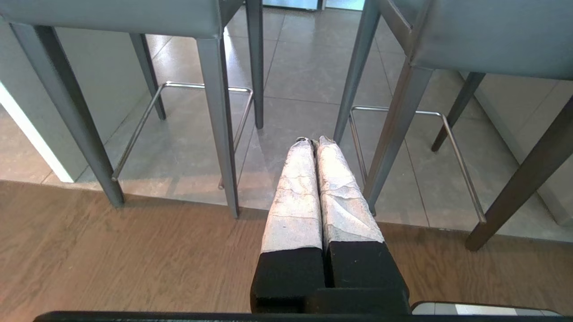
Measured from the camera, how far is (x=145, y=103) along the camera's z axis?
1.17 meters

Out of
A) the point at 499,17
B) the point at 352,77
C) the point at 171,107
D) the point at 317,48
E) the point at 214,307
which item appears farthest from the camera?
the point at 317,48

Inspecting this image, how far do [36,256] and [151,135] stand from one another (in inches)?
19.54

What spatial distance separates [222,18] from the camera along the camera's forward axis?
18.12 inches

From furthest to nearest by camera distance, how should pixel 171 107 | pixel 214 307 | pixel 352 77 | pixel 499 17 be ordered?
pixel 171 107, pixel 352 77, pixel 214 307, pixel 499 17

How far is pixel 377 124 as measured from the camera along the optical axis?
1198 millimetres

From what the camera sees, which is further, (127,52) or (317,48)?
(317,48)

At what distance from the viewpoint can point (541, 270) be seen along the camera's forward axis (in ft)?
2.56

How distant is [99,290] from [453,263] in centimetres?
89.7

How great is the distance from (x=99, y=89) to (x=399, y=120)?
0.93m

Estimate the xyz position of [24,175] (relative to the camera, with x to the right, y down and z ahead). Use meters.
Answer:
(-0.812, 0.039, 0.876)

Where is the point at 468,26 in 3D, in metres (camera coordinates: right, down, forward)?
(0.251, -0.192, 0.402)

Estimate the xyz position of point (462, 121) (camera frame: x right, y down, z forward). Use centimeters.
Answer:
(74.5, -17.9, 123.5)

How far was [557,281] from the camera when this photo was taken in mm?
765

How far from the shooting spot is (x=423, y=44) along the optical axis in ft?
1.40

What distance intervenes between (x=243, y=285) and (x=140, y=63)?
2.479 feet

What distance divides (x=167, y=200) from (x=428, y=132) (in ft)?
3.29

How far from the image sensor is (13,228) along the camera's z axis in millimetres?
755

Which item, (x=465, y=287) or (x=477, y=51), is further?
(x=465, y=287)

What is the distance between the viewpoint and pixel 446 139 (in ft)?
3.73

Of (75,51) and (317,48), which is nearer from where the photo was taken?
(75,51)

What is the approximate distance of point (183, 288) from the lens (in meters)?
0.69

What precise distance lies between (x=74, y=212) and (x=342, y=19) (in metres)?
1.88
